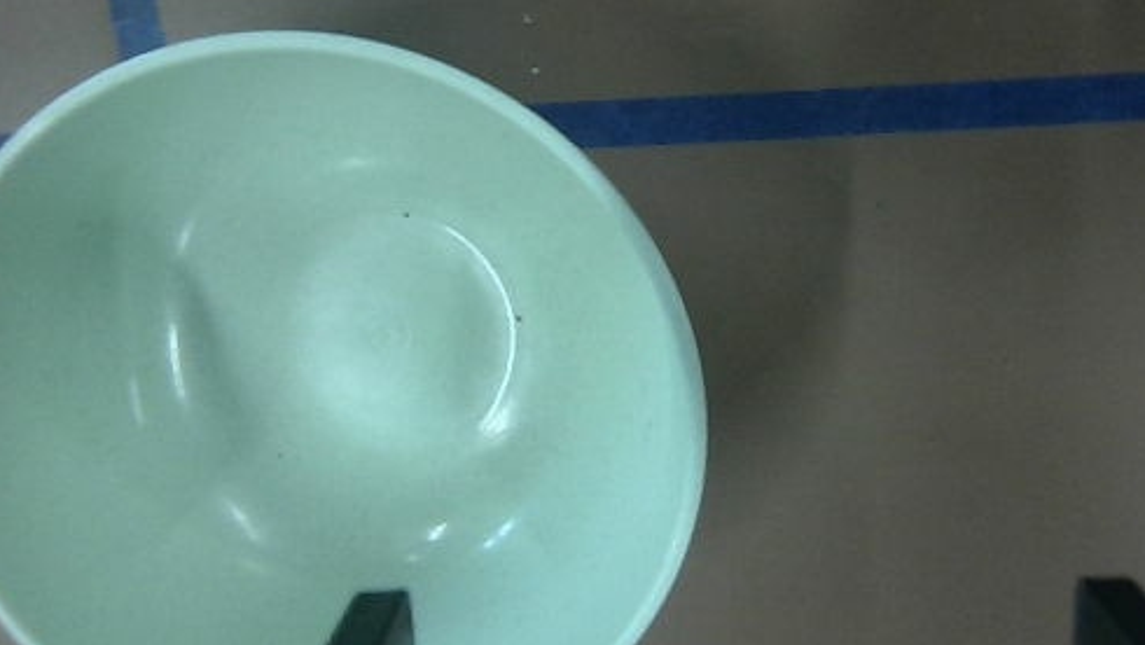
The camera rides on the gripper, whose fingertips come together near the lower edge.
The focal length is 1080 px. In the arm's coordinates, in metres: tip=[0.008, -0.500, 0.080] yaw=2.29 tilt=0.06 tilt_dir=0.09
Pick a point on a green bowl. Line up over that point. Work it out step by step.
Green bowl: at (290, 328)
Where the gripper would land: (726, 433)
Error right in the picture: about -0.092 m
Error up in the picture: about 0.026 m
Picture right, in the arm's axes = (cos(yaw), sin(yaw)) = (cos(2.29), sin(2.29)) = (-0.659, 0.752)
Picture up, in the arm's axes = (-sin(yaw), cos(yaw)) = (-0.752, -0.659)
Move = error right * picture right + error up * picture up = -0.092 * (-0.659, 0.752) + 0.026 * (-0.752, -0.659) = (0.041, -0.086) m
Goal = tip + move = (0.008, -0.500) + (0.041, -0.086) = (0.049, -0.586) m
Distance to move = sqrt(0.041^2 + (-0.086)^2) = 0.095 m
Already lined up (within 0.02 m)? 0.095 >= 0.02, so no
